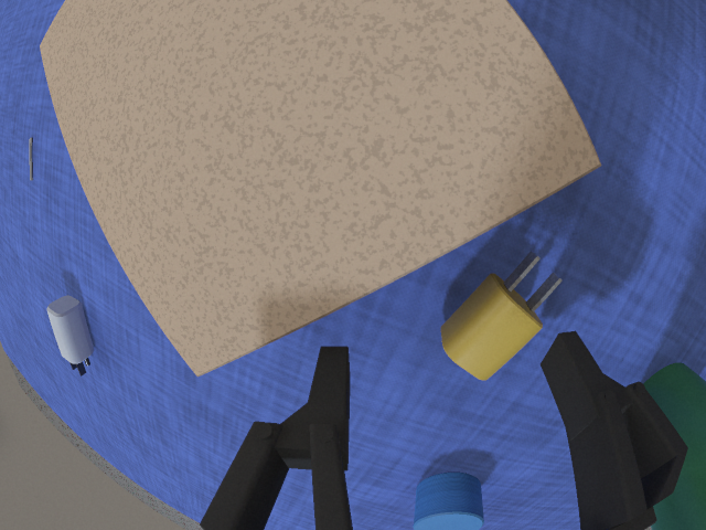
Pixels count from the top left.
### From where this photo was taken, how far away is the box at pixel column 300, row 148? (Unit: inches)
About 2.4 inches.

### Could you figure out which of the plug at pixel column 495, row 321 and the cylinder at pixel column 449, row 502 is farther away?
The cylinder.

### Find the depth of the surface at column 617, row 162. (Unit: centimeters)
About 8.6 centimeters.

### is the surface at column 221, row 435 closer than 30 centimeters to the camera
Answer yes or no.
Yes.

